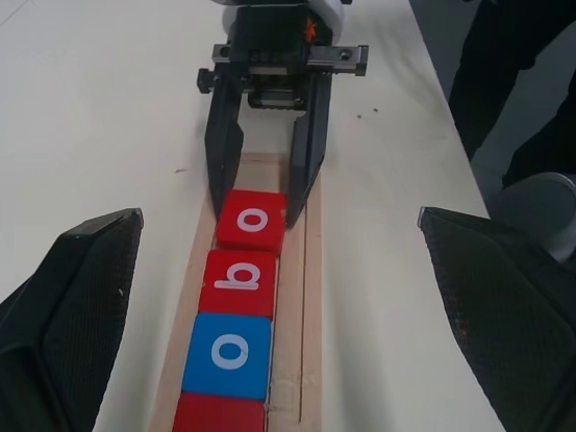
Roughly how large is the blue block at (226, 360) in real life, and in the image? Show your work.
Actual size ≈ 2.9 cm
Edges: (223, 396), (232, 314)
Size in the image = √((232 − 223)² + (396 − 314)²) = 82 px
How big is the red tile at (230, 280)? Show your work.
Actual size ≈ 2.9 cm
Edges: (204, 278), (274, 285)
Size in the image = √((274 − 204)² + (285 − 278)²) = 70 px
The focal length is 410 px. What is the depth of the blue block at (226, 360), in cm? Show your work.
Depth = focal length × actual size ÷ size in the image = 410 × 2.9 ÷ 82 = 14.5 cm
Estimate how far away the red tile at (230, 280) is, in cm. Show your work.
Depth = focal length × actual size ÷ size in the image = 410 × 2.9 ÷ 70 = 17.0 cm
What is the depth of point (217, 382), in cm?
14.4
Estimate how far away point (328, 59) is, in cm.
19.3
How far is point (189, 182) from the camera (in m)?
0.235
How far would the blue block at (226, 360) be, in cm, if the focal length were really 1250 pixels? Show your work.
Depth = focal length × actual size ÷ size in the image = 1250 × 2.9 ÷ 82 = 44.2 cm
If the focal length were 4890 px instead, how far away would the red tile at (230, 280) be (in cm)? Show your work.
Depth = focal length × actual size ÷ size in the image = 4890 × 2.9 ÷ 70 = 202.6 cm
